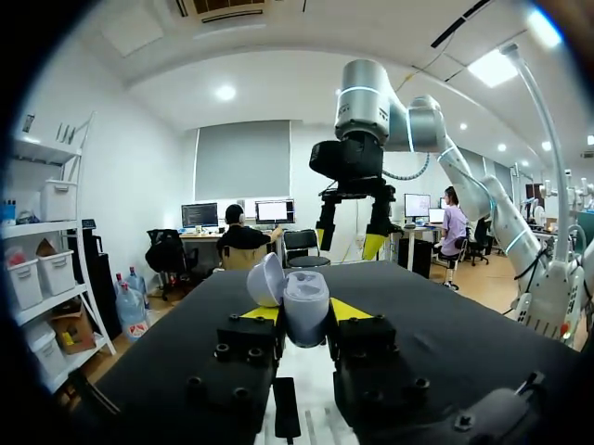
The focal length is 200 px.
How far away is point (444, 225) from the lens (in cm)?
181.7

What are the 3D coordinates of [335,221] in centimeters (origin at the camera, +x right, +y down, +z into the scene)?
(45.7, -7.9, 301.0)

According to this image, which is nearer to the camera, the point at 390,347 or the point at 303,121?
the point at 390,347

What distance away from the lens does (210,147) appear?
2730 millimetres

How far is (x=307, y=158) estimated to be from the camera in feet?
9.564

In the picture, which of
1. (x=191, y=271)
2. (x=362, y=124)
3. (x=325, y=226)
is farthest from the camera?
(x=191, y=271)

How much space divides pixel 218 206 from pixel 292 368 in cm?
296.3

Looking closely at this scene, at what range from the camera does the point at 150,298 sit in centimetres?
167.7

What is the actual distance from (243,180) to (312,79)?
176.5 centimetres

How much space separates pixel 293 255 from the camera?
1.770m

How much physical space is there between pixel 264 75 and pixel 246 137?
1.275 metres

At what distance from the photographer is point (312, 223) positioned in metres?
2.977

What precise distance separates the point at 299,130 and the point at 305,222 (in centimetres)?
148.3

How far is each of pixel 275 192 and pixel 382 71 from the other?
2.704 meters

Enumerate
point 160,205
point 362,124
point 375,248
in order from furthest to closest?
point 160,205 → point 362,124 → point 375,248

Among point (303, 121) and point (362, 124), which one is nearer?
point (362, 124)

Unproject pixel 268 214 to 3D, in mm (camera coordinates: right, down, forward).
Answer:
(-528, -164, 2735)

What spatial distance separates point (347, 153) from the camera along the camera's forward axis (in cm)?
23.4

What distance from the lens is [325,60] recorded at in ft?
4.672

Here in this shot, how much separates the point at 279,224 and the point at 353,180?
2606 millimetres

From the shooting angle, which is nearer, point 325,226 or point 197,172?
point 325,226

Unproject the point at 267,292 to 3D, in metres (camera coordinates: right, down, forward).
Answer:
(-0.021, 0.036, 0.100)

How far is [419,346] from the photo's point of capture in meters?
0.216
